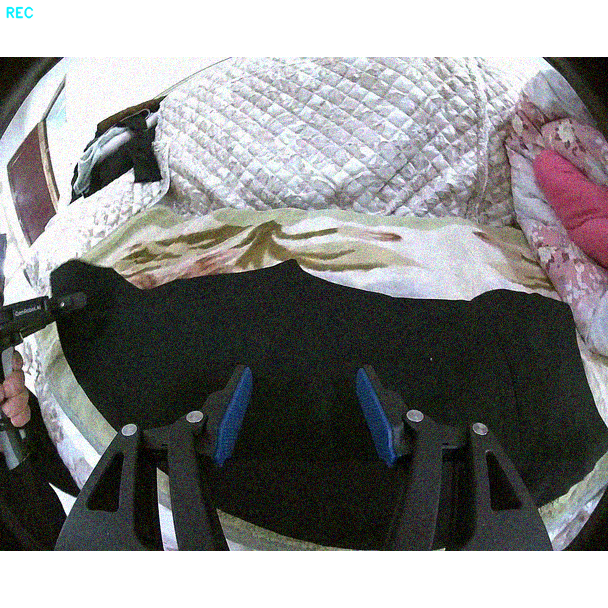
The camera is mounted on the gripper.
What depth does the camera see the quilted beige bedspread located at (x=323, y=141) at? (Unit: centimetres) 38.3 cm
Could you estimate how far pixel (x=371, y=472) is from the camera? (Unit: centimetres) 10.1 cm
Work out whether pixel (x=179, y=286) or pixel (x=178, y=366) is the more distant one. pixel (x=179, y=286)
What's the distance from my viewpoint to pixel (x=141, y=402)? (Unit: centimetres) 14.2 cm
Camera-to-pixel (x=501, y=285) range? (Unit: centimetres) 18.4 cm
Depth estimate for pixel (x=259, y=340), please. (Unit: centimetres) 18.4 cm
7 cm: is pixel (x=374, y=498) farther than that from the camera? yep
